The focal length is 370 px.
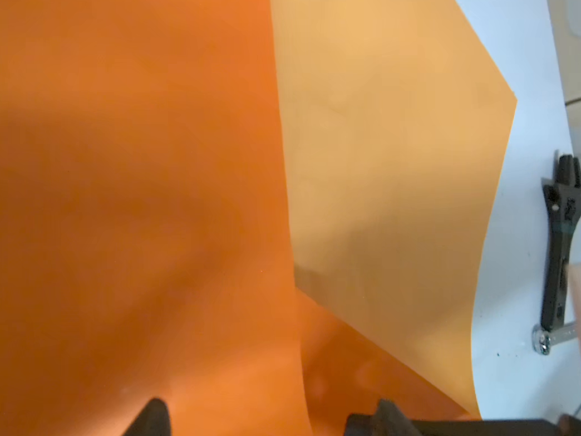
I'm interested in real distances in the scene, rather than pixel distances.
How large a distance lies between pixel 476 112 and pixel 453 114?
0.04 m

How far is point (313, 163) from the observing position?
0.741 ft

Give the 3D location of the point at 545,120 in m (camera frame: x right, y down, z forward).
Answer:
(0.293, -0.105, 0.442)

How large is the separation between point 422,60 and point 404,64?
0.03 metres

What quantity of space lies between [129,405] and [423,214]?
0.762 feet

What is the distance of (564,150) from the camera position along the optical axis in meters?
0.47

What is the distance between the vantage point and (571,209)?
16.72 inches

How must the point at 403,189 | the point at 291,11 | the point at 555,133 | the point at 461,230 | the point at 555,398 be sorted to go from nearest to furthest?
the point at 291,11 < the point at 403,189 < the point at 461,230 < the point at 555,398 < the point at 555,133

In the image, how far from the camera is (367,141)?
257 millimetres

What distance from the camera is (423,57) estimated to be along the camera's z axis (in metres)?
0.30

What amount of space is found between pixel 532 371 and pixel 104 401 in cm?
39.5

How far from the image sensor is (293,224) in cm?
21.4

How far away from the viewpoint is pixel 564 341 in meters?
0.41

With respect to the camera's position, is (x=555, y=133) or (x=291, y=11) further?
(x=555, y=133)

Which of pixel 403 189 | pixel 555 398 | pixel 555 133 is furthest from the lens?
pixel 555 133

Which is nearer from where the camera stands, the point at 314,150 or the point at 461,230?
the point at 314,150

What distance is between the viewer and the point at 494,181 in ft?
1.18

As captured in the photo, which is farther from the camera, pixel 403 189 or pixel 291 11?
pixel 403 189

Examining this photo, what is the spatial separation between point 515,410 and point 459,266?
0.15m

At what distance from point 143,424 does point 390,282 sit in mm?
207

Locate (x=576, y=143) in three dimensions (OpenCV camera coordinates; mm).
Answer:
(400, -98, 542)

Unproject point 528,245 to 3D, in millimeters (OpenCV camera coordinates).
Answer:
(240, 26, 391)

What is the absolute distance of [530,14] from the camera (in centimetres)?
44.4
